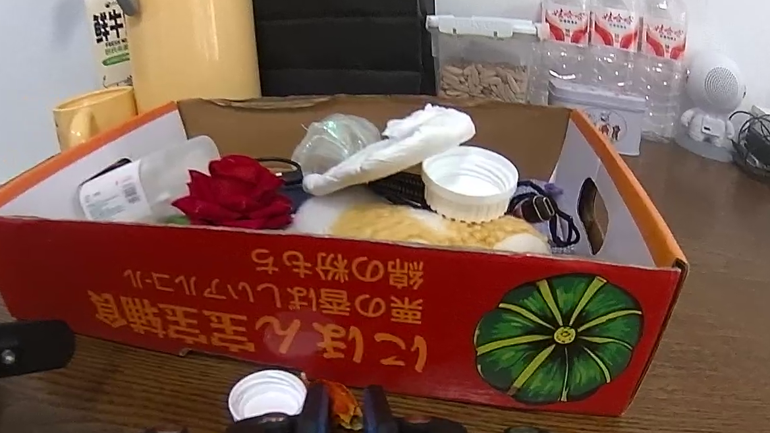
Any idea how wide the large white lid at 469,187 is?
About 4 cm, judging by the image.
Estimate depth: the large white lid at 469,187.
Looks like 19 cm.
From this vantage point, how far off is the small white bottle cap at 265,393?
Estimated at 18 cm.
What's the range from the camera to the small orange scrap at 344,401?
It's 18 cm away.
